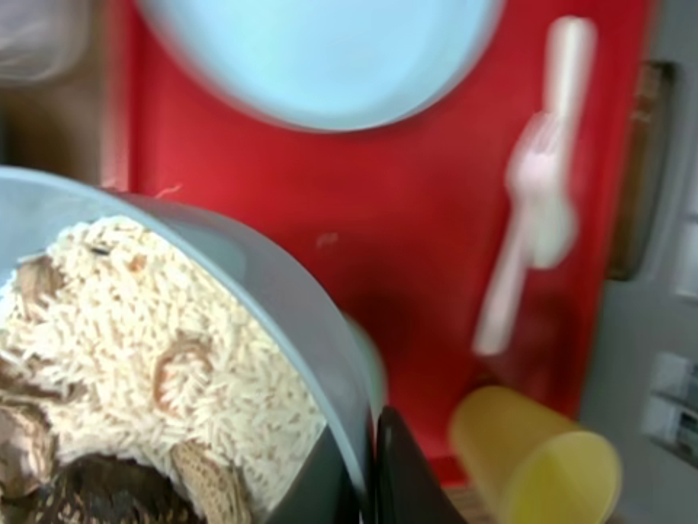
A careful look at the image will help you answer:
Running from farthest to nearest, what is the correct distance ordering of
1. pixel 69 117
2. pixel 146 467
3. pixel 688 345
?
pixel 688 345, pixel 69 117, pixel 146 467

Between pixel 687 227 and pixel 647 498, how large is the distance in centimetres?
17.8

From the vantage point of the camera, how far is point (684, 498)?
27.3 cm

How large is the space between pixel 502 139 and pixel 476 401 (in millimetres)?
170

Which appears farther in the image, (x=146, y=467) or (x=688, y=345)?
(x=688, y=345)

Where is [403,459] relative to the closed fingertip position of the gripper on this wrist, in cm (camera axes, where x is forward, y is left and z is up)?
(-2.6, -0.4, 0.5)

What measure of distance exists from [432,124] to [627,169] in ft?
0.481

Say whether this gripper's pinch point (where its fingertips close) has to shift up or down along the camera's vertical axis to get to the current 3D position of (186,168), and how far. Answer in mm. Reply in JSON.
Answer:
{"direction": "up", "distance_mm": 83}

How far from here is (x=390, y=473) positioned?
0.065 meters

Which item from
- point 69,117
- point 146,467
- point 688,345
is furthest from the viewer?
point 688,345

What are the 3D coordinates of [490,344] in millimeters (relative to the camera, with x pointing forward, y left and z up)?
(308, -94, -54)

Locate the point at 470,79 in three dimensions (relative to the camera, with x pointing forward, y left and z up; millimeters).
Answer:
(278, -73, 109)

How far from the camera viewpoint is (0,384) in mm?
108

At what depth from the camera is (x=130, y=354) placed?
0.105 metres

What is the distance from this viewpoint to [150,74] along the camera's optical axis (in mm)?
237

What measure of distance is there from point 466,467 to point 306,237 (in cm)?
17.3

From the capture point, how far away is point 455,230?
294 millimetres

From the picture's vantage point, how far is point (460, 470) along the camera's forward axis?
316mm

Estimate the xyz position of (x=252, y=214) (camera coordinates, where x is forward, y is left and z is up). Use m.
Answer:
(0.261, 0.053, 0.026)

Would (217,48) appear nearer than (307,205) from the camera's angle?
Yes

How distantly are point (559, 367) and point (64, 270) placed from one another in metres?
0.317

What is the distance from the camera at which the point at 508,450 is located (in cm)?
25.2

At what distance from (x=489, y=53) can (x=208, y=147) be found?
0.172 metres

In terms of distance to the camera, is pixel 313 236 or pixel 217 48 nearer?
pixel 217 48

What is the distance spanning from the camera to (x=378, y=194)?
0.278 metres

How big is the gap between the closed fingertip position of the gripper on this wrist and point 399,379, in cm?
21.4

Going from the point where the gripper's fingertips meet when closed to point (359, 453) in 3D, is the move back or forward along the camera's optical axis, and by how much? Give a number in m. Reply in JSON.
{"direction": "back", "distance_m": 0.022}
